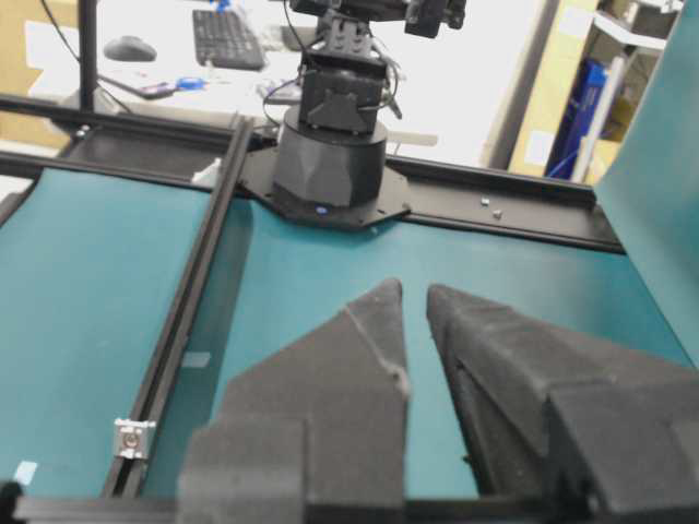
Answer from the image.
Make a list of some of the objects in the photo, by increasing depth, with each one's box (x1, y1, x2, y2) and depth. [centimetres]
silver metal bracket: [114, 419, 156, 460], 42.2 cm
small metal screw: [122, 433, 140, 449], 42.2 cm
black computer mouse: [104, 36, 157, 62], 127.1 cm
black keyboard: [193, 10, 264, 70], 142.9 cm

